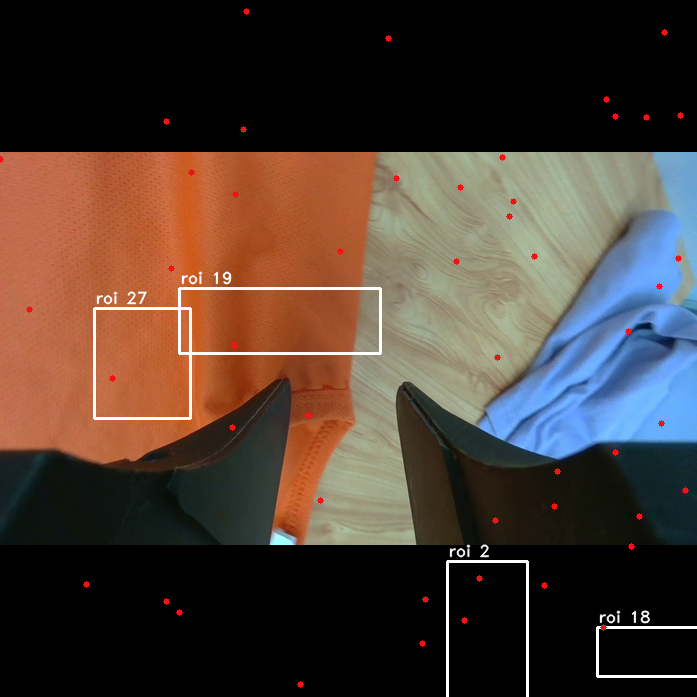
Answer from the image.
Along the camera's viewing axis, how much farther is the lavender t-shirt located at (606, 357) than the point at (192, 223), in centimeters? About 12 cm
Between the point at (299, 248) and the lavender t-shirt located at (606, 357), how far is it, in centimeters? About 24 cm
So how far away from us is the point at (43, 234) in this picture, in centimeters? About 12 cm
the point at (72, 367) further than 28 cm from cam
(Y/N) N
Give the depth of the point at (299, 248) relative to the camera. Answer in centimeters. About 15 cm
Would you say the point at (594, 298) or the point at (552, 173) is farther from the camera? The point at (594, 298)
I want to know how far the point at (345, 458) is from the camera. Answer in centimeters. About 21 cm
